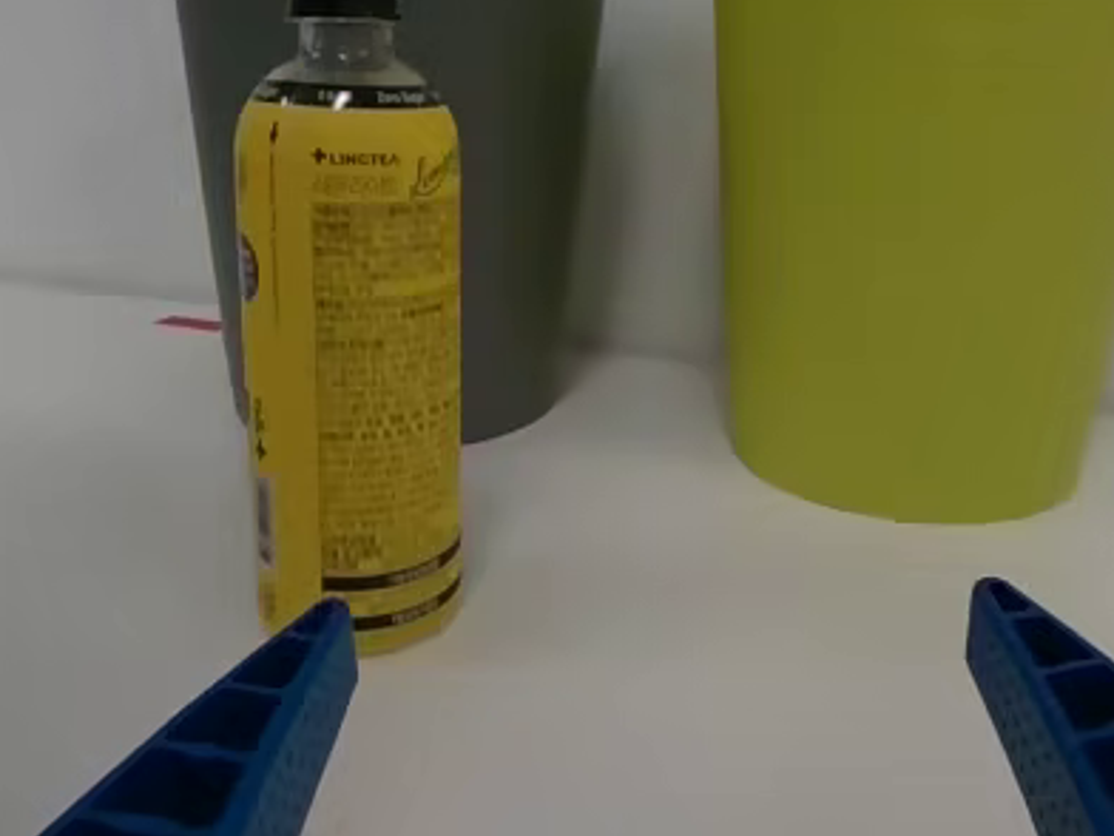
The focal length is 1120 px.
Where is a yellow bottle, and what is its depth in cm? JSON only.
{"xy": [348, 191], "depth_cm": 29.5}
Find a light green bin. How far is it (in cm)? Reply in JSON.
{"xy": [936, 197], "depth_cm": 40.2}
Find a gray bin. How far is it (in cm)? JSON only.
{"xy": [512, 32], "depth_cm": 45.1}
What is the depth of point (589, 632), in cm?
35.5
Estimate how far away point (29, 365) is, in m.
0.584
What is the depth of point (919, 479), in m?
0.437
